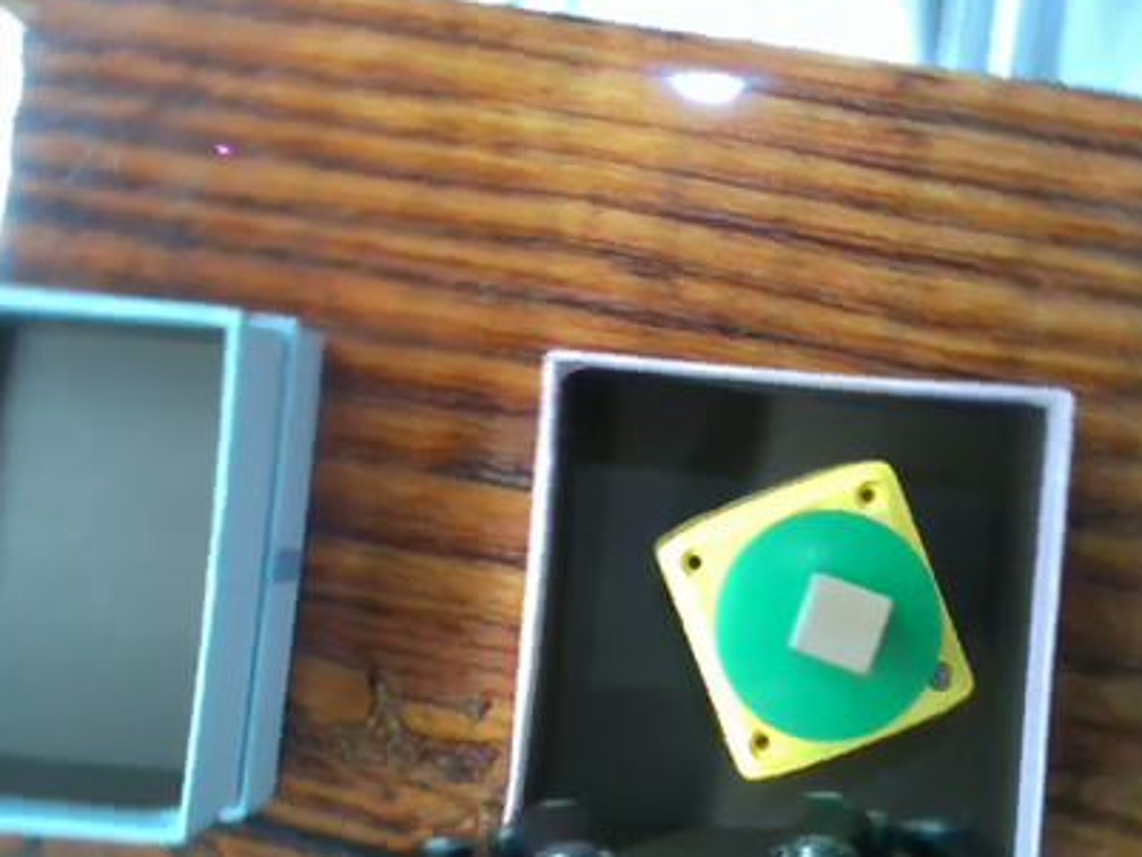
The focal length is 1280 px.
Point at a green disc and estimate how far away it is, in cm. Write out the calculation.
Location: (861, 701)
Edges: (828, 511), (828, 738)
Apparent span = 738 − 511 = 227 px
Real span ≈ 6.1 cm
Distance from the camera = focal length × real span ÷ apparent span = 1280 × 6.1 ÷ 227 = 34.4 cm
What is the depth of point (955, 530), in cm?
41.3
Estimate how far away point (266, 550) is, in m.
0.389
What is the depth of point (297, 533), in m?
0.409
